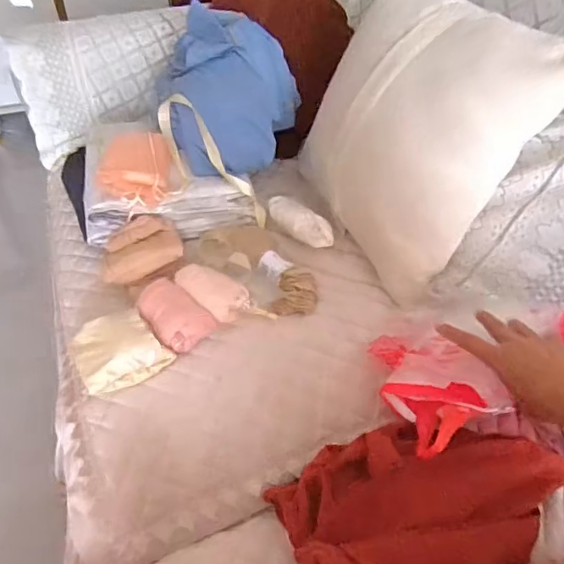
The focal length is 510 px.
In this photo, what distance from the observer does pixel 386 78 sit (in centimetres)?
69.5

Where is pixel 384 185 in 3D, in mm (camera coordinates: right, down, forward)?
(142, -134, 698)

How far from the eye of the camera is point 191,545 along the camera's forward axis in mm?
547

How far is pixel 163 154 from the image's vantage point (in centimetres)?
83.0

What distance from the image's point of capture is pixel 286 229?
31.78 inches

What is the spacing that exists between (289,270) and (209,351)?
163 mm

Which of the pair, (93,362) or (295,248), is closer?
(93,362)

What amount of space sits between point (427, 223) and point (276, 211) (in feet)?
0.810

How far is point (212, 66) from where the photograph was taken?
0.874 m

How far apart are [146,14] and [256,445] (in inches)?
38.56

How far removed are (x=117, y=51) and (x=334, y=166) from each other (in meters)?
0.615

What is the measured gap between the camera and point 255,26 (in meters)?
0.913

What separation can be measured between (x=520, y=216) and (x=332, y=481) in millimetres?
439

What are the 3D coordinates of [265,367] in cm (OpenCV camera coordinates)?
(-2.1, 11.0, 65.5)

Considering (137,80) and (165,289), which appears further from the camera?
(137,80)

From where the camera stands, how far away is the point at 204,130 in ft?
2.756

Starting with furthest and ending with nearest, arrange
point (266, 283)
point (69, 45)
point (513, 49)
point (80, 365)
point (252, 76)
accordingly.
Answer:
point (69, 45) > point (252, 76) > point (266, 283) > point (80, 365) > point (513, 49)

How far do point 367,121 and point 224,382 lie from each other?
41.3cm

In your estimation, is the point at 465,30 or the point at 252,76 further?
the point at 252,76

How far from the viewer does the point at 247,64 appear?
88.1 cm

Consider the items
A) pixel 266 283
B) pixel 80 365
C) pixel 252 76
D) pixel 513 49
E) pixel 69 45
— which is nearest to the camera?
pixel 513 49

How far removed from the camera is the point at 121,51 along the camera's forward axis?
3.544 ft

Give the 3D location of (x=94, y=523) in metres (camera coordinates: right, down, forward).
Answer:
(-0.206, 0.266, 0.556)
